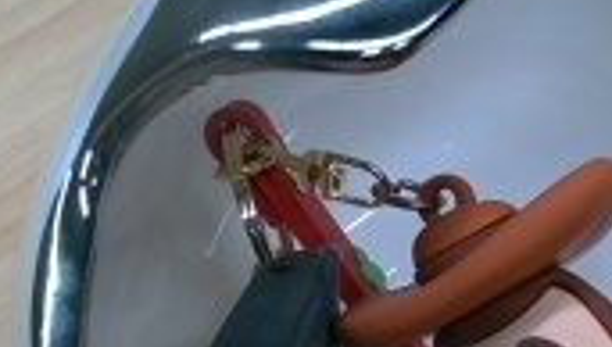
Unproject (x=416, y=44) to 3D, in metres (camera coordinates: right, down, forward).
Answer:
(0.011, -0.012, 0.076)

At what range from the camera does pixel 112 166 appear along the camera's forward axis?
7.9 centimetres

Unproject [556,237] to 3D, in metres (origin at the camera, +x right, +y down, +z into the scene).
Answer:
(0.029, 0.007, 0.086)

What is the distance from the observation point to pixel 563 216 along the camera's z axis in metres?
0.09

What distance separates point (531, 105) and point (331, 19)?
7.6 centimetres

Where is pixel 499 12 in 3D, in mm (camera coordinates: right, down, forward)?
(32, -27, 130)

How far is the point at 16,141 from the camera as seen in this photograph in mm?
225

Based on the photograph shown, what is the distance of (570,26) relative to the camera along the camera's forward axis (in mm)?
129

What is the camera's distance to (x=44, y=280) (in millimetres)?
75

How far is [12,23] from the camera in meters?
0.25

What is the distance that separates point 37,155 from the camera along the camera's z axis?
8.73 inches

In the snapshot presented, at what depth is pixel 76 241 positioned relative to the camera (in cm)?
7.7

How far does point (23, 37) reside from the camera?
24.6 centimetres
